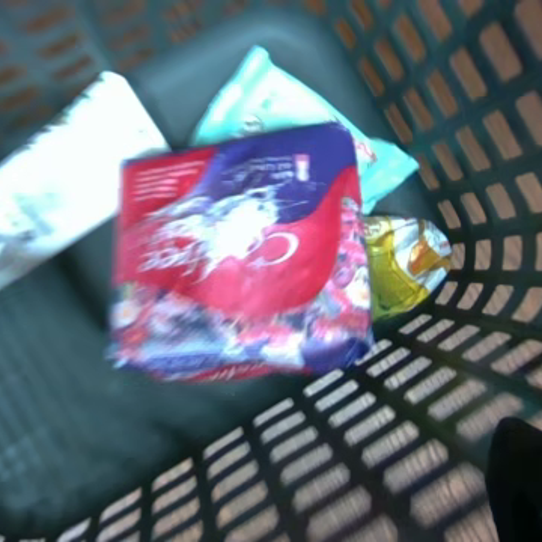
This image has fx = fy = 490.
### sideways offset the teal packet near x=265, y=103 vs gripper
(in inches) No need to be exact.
right: 1 in

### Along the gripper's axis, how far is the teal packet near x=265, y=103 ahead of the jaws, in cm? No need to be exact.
26 cm

